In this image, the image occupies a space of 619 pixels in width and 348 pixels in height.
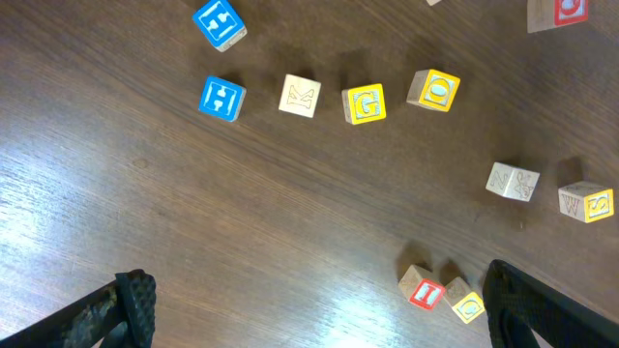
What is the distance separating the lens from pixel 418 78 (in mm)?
289

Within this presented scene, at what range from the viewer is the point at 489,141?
32.4 centimetres

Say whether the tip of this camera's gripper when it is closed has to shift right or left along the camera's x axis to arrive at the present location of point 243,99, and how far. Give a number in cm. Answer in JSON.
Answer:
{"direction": "left", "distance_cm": 6.1}

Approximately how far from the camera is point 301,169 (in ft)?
1.03

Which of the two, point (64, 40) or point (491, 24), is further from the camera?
point (491, 24)

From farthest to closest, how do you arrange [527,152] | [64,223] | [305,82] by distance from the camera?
1. [527,152]
2. [64,223]
3. [305,82]

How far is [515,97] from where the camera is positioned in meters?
0.32

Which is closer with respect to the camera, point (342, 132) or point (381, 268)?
point (342, 132)

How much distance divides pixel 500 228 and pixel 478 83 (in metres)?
0.16

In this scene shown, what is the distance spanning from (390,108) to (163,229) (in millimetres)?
255

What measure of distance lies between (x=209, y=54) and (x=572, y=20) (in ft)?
1.05

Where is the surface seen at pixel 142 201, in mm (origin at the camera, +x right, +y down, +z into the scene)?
(-164, 26, 306)

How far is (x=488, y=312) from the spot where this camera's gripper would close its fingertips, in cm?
5.2

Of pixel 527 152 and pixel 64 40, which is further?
pixel 527 152

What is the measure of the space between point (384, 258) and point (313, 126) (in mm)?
165

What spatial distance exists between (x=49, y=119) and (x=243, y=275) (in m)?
0.23

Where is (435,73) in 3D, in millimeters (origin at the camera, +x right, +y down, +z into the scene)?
(109, -87, 271)

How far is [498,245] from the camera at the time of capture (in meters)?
0.35

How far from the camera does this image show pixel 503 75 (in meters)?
0.31

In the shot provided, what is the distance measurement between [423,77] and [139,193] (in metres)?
0.29

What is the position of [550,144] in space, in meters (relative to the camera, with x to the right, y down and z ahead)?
(0.256, -0.032, 0.331)

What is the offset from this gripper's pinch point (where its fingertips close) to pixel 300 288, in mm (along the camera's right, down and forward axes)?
(-10, 92, 250)

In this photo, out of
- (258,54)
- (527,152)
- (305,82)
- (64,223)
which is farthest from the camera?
(527,152)

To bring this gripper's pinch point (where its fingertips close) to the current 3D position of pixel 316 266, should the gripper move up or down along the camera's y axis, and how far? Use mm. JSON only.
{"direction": "down", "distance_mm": 66}

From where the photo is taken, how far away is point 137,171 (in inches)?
11.77

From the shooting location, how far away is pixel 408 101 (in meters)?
0.30

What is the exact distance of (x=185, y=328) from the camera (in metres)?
0.34
